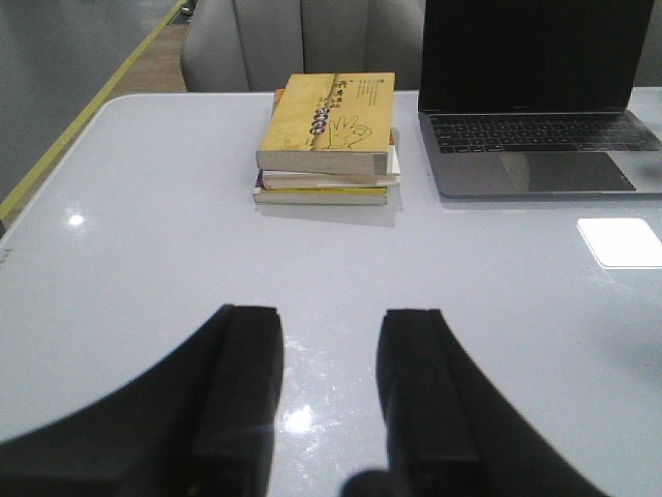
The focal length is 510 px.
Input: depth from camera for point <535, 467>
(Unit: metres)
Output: 0.07
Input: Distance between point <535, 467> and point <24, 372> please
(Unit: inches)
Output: 18
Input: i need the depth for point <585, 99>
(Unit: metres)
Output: 0.73
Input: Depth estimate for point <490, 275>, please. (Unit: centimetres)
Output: 49
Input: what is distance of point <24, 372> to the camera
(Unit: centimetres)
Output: 41
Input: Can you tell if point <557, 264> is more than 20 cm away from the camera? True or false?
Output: true
